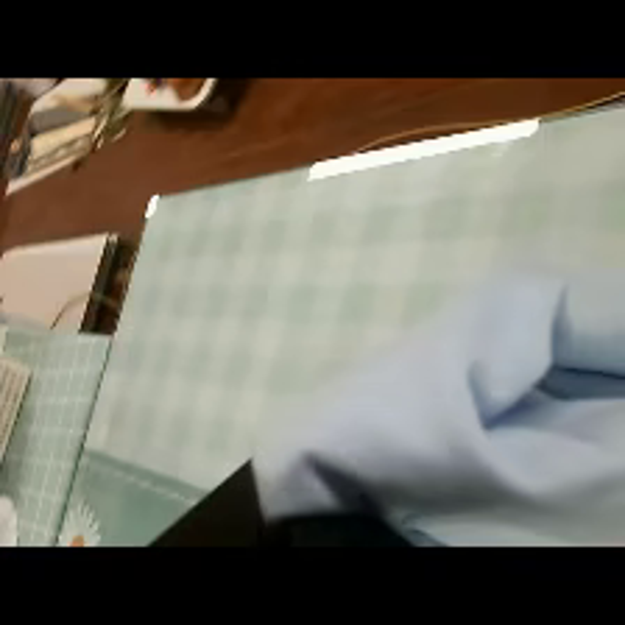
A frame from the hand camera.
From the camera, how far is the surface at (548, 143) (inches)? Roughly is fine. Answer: 20 inches, roughly.
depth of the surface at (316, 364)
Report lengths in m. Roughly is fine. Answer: 0.64 metres or so.
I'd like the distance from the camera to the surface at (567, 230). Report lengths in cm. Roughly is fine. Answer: Looks like 48 centimetres.
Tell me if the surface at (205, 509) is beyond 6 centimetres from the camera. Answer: yes
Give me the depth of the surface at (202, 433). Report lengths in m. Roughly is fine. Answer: The depth is 0.75 metres.
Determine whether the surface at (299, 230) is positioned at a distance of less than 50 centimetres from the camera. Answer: no
